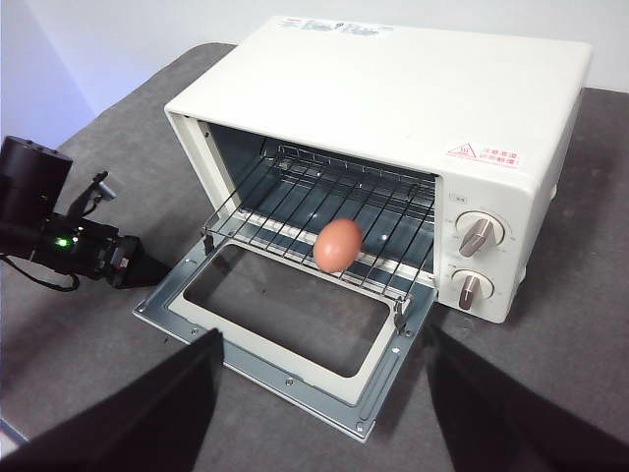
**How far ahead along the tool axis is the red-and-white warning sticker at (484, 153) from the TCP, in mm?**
221 mm

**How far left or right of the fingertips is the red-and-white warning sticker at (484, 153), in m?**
right by 0.118 m

